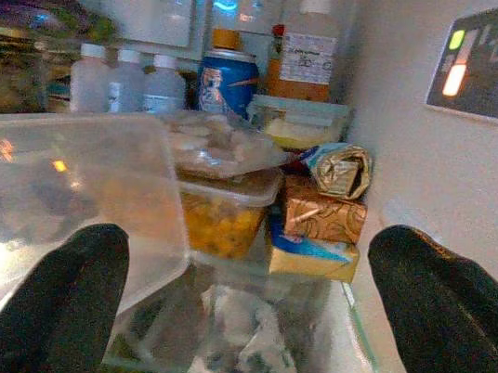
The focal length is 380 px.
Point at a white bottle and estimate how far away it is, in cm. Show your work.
Location: (164, 96)
Endpoints: (145, 83), (185, 83)
Apparent size = 185 - 145 = 40 px
Physical size ≈ 4.2 cm
Depth = focal length × physical size / apparent size = 380 × 4.2 / 40 = 39.9 cm
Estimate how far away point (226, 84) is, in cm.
37.6
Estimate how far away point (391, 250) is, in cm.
9.2
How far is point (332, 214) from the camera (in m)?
0.296
